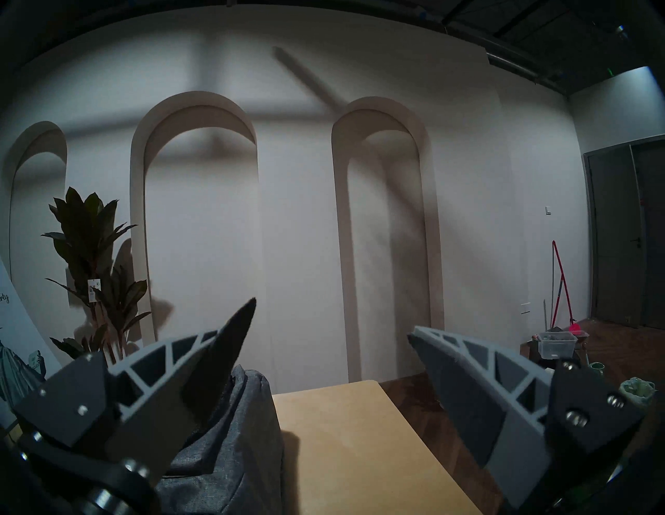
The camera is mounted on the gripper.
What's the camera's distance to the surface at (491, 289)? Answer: 1.96 m
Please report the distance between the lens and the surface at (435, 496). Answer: 0.29 m
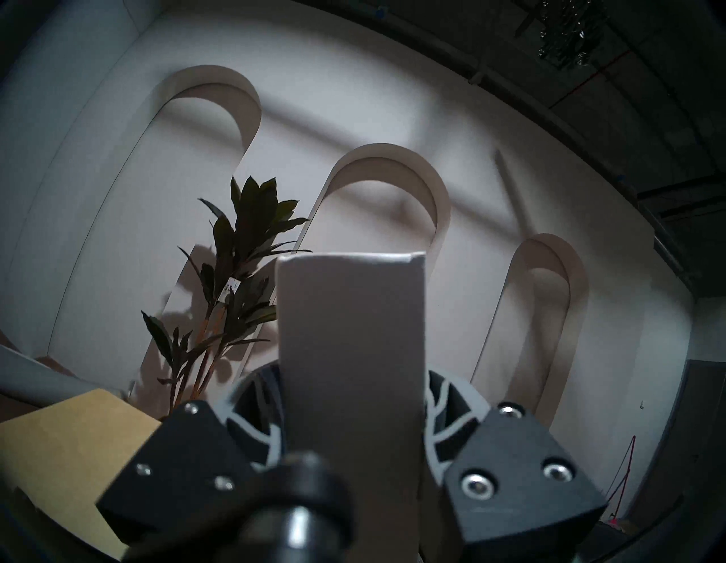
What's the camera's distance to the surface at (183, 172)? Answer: 1.61 m
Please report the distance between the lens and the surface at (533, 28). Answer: 2.23 m
